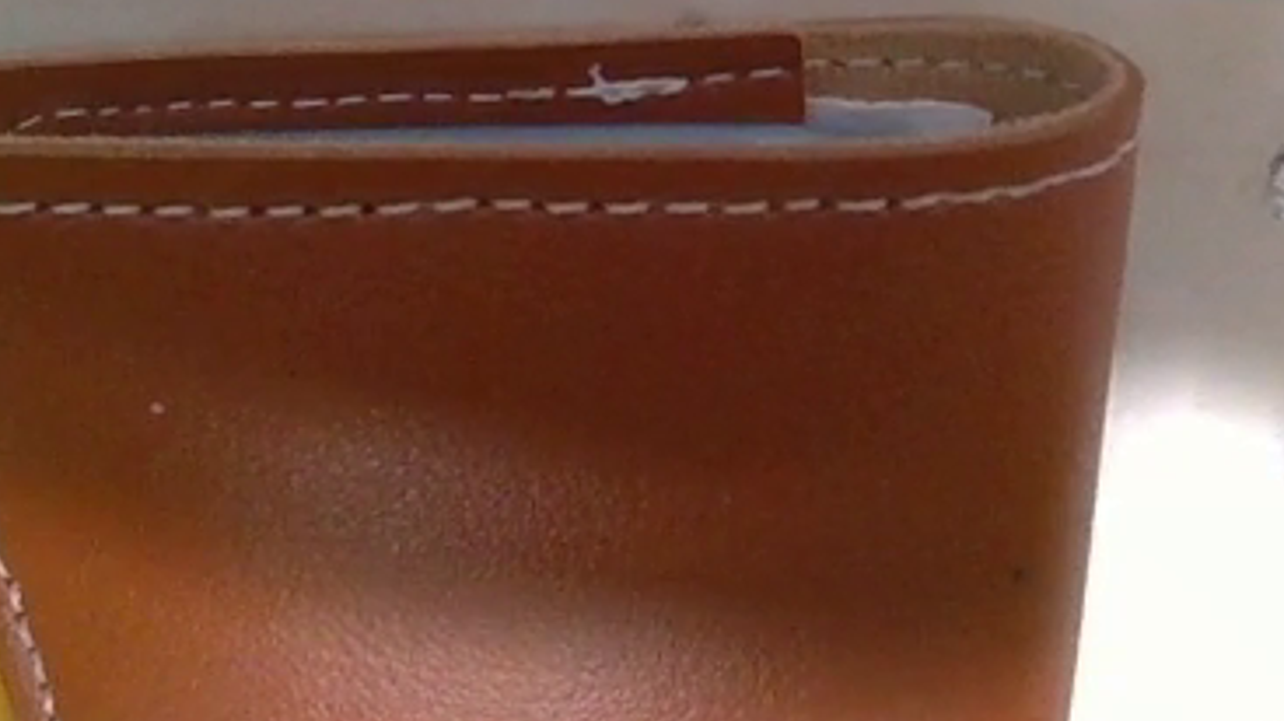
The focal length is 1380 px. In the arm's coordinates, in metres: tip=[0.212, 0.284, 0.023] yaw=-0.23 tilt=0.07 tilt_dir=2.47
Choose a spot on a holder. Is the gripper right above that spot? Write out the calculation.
Holder: at (544, 498)
Where the gripper would land: (688, 678)
Gap right in the image: about -0.007 m
Gap up in the image: about 0.022 m
Image right, in the arm's axes = (cos(yaw), sin(yaw)) = (cos(-0.23), sin(-0.23)) = (0.974, -0.228)
Image up, in the arm's axes = (-sin(yaw), cos(yaw)) = (0.228, 0.974)
Move = gap right * image right + gap up * image up = -0.007 * (0.974, -0.228) + 0.022 * (0.228, 0.974) = (-0.002, 0.023) m
New position = tip + move = (0.212, 0.284) + (-0.002, 0.023) = (0.210, 0.307) m
Distance to move = sqrt((-0.002)^2 + 0.023^2) = 0.023 m
Lined up (within 0.02 m)? 0.023 >= 0.02, so no
